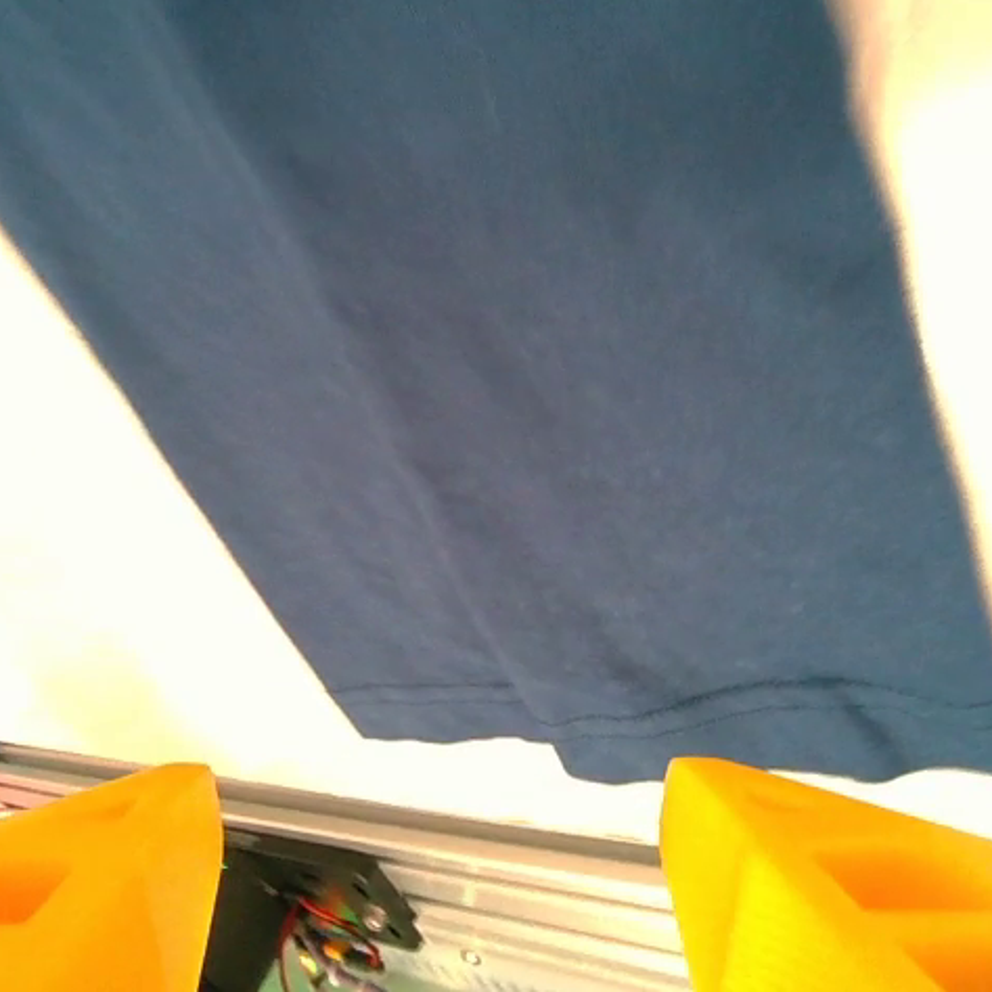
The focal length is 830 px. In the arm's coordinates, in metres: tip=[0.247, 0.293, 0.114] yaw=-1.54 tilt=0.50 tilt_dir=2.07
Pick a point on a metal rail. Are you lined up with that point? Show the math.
Metal rail: at (559, 857)
Spot straight below the gripper: (661, 369)
Error right in the image ≈ -0.004 m
Error up in the image ≈ -0.217 m
Image right, in the arm's axes = (cos(yaw), sin(yaw)) = (cos(-1.54), sin(-1.54)) = (0.031, -1.000)
Image up, in the arm's axes = (-sin(yaw), cos(yaw)) = (1.000, 0.031)
Move = error right * image right + error up * image up = -0.004 * (0.031, -1.000) + (-0.217) * (1.000, 0.031) = (-0.217, -0.003) m
Goal = tip + move = (0.247, 0.293) + (-0.217, -0.003) = (0.030, 0.290) m
Length of the move = sqrt((-0.217)^2 + (-0.003)^2) = 0.217 m
Lined up (within 0.02 m)? 0.217 >= 0.02, so no
